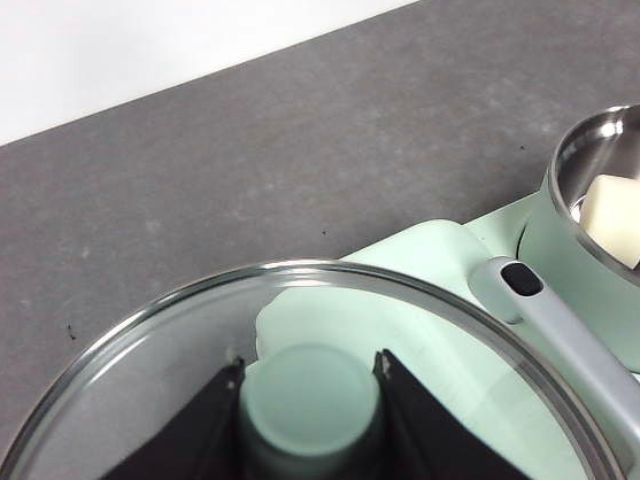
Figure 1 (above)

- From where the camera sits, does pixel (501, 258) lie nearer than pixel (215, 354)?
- No
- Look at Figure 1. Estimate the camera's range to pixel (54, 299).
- About 45.2 cm
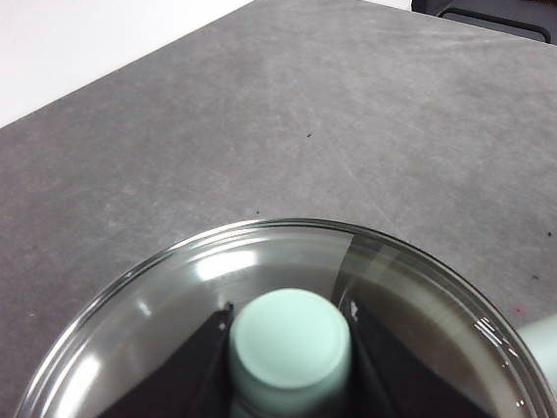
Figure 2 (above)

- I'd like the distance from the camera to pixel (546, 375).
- About 16.7 cm
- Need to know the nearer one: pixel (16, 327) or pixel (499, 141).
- Pixel (16, 327)
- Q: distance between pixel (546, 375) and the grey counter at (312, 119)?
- About 37.3 cm
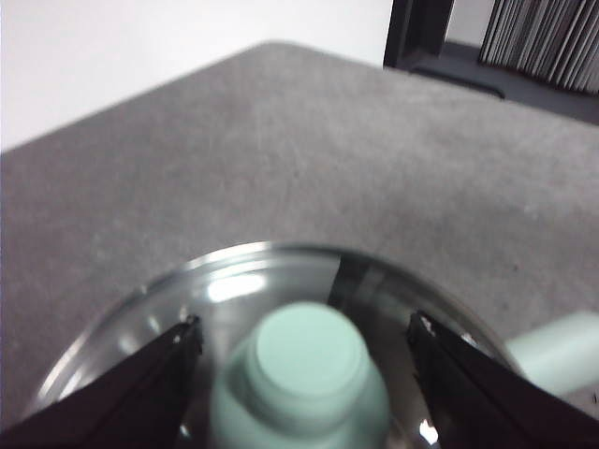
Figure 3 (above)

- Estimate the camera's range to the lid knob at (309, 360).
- About 10.3 cm
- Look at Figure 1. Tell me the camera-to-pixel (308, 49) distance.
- About 65.4 cm
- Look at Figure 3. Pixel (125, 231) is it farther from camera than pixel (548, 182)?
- No
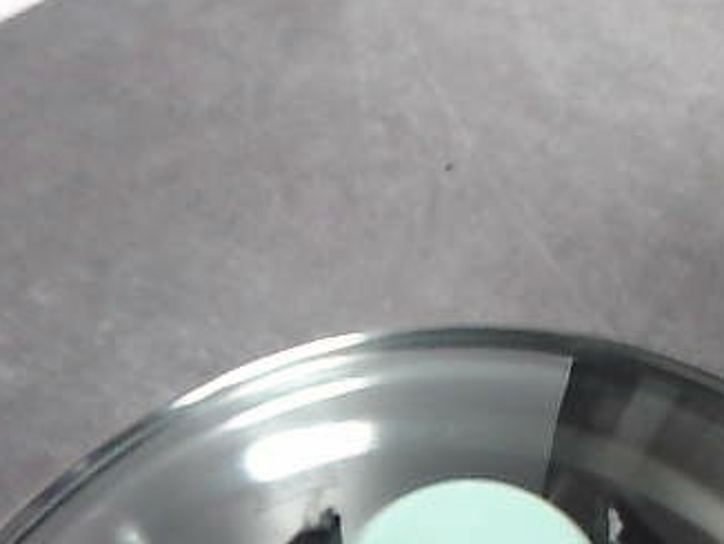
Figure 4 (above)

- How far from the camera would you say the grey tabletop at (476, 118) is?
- About 52.2 cm
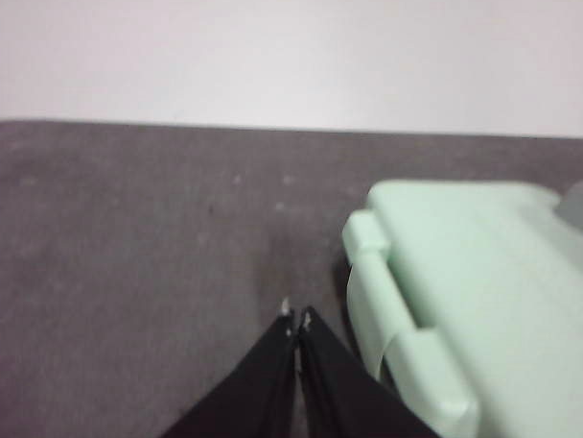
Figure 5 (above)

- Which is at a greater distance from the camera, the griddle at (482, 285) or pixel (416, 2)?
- Pixel (416, 2)
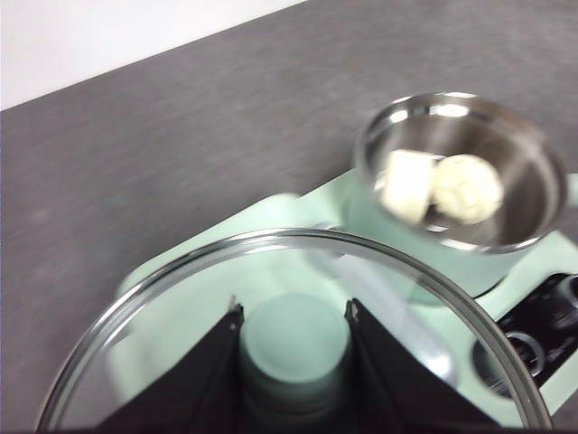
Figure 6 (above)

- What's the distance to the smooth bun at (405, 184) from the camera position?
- About 30.8 cm
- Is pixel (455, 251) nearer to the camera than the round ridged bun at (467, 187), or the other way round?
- Pixel (455, 251)
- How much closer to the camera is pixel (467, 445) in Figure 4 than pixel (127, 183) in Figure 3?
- 27.4 cm
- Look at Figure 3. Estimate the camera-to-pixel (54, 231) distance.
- About 39.0 cm
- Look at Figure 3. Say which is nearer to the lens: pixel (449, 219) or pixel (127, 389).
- Pixel (127, 389)
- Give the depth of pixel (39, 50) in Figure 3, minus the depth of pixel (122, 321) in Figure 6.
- 31.4 cm
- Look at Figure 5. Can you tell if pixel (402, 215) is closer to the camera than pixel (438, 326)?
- No
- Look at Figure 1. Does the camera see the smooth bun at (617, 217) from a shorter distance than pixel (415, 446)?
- No
